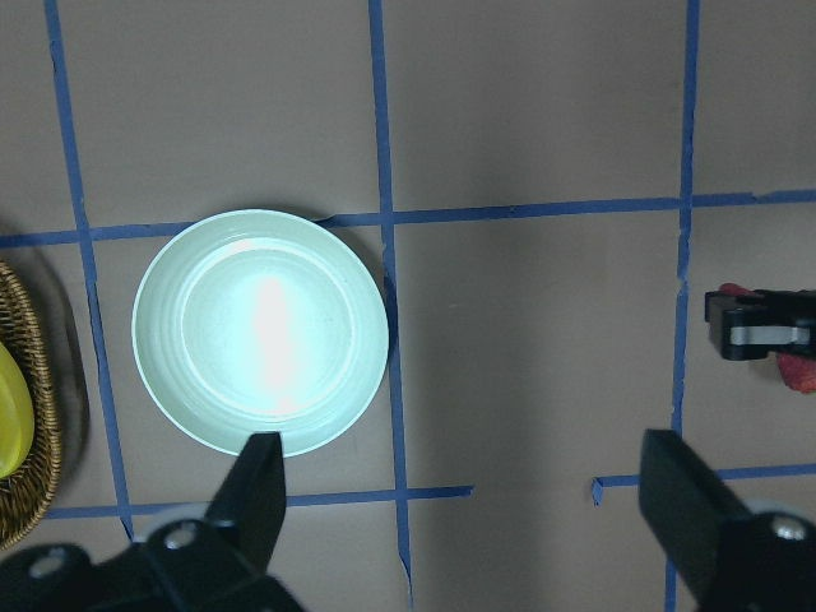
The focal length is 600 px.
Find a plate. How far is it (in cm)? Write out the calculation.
Position in the image: (259, 330)
Edges: (131, 326), (387, 338)
Apparent size = sqrt((387 - 131)^2 + (338 - 326)^2) = 256 px
Actual size: about 19.8 cm
Distance from the camera = focal length * actual size / apparent size = 600 * 19.8 / 256 = 46.4 cm
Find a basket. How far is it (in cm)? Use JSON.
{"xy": [29, 490], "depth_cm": 48.0}
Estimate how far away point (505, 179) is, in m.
0.468
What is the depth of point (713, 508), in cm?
11.1
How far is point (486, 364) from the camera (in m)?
0.496
